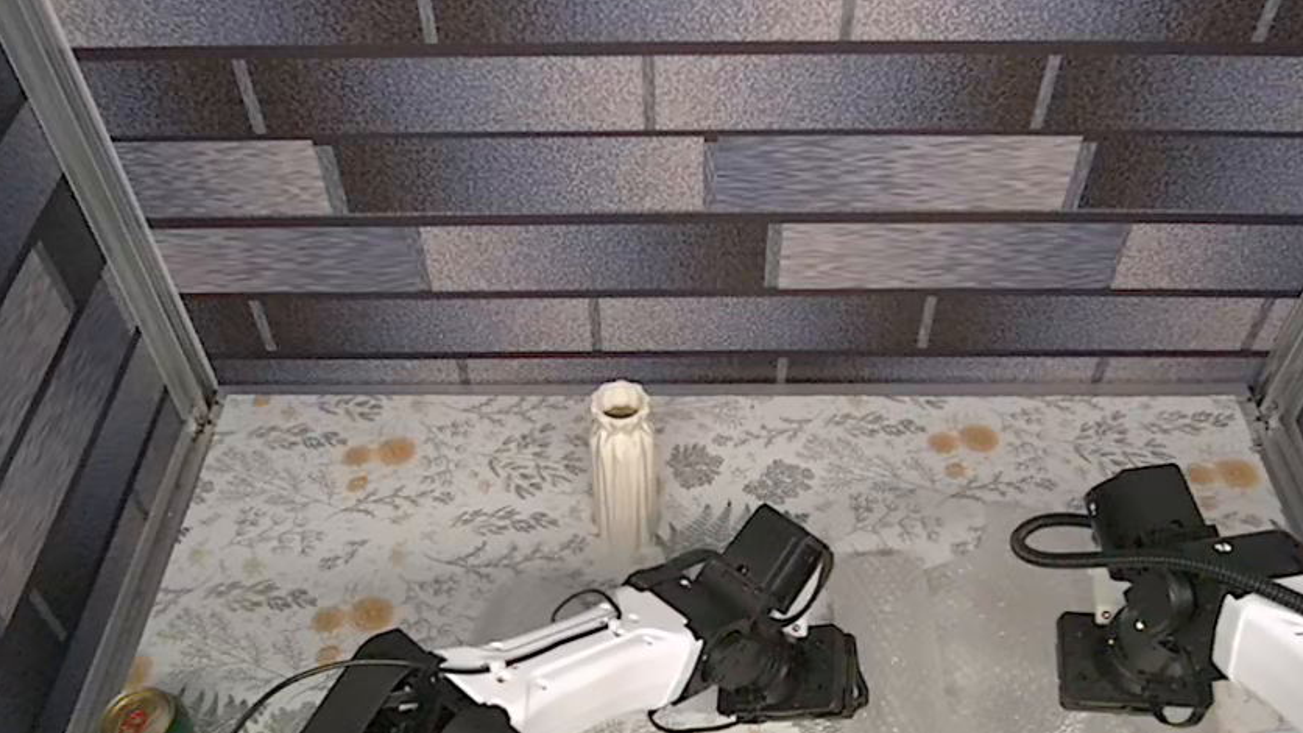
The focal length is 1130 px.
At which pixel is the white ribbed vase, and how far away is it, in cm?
(622, 414), 98.0 cm
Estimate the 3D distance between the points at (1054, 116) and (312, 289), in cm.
74.8
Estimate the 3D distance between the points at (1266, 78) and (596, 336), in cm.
67.7
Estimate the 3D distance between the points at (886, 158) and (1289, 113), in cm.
36.4
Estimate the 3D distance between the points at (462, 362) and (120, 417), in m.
0.347
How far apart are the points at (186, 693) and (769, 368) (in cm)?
67.5
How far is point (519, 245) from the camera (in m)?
1.134
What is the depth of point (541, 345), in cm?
123.8
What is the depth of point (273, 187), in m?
1.077
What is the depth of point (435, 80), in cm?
99.9
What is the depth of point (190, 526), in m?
1.127
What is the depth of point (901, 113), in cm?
103.2
